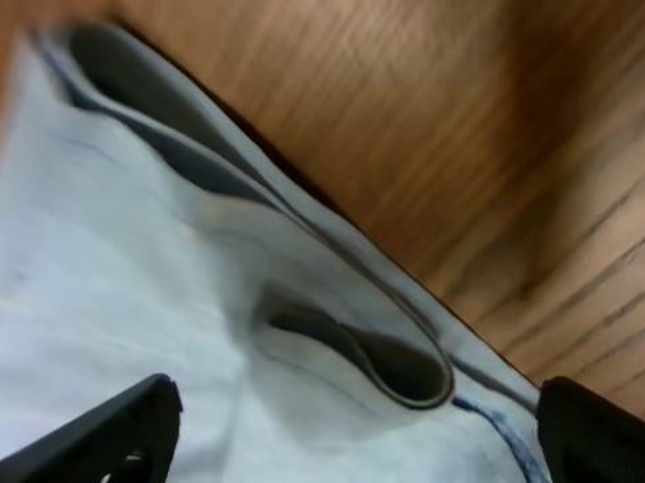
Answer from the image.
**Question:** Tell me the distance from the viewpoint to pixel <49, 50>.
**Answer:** 8.3 centimetres

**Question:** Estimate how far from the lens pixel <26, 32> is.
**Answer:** 10.4 centimetres

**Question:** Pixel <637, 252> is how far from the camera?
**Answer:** 9.0 centimetres

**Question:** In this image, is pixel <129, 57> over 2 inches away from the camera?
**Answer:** yes

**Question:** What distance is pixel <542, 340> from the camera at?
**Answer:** 10.8 centimetres

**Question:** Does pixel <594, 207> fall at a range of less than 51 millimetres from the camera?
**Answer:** no

